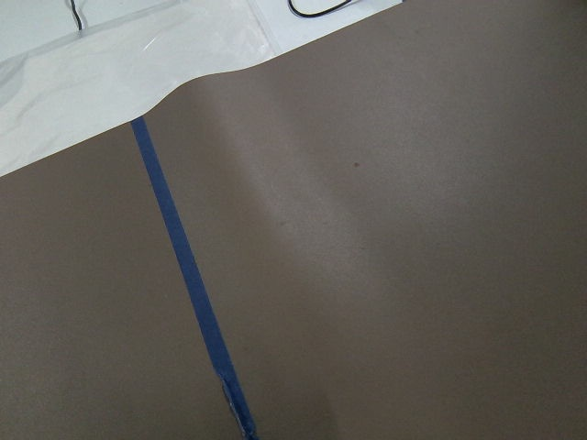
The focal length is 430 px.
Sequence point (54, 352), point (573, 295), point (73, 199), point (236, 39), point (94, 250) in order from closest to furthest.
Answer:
point (573, 295)
point (54, 352)
point (94, 250)
point (73, 199)
point (236, 39)

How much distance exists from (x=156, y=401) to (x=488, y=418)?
0.17m

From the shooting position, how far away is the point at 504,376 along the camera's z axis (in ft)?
0.68

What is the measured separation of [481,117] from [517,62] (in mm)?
56

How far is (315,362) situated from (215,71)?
0.36 meters

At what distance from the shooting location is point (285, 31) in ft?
1.61

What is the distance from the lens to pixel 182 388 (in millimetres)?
226

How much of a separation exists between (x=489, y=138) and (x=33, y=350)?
0.30 meters

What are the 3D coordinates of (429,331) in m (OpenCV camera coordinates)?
(0.070, 0.057, 0.222)

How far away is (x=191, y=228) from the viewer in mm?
269

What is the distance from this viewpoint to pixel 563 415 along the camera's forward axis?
197 millimetres

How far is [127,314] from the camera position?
249 mm

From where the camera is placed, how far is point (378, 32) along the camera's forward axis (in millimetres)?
324

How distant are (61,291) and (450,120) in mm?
269

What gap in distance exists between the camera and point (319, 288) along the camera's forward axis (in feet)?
0.79

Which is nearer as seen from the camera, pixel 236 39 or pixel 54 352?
pixel 54 352

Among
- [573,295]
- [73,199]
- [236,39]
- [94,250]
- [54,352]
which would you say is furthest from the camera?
[236,39]

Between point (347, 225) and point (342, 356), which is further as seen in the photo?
point (347, 225)

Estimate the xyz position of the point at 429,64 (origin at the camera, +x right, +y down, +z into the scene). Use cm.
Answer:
(9.7, -11.2, 30.3)

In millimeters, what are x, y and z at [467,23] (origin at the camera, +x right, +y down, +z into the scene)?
(129, -148, 316)

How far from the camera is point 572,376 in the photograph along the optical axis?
0.20 metres

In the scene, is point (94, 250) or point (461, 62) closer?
point (94, 250)

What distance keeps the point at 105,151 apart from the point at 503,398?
29.1cm
